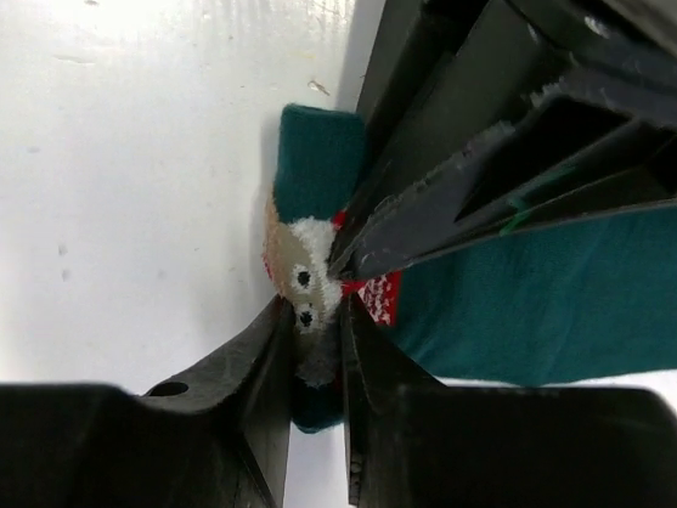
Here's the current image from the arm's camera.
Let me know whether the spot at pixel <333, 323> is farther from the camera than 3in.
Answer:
Yep.
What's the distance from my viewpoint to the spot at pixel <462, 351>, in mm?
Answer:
178mm.
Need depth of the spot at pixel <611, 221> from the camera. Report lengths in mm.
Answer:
163mm.
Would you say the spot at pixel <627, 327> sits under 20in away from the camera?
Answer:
Yep.
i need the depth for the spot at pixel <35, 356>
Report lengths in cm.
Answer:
14.9cm.
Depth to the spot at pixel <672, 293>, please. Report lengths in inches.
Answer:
7.2in.
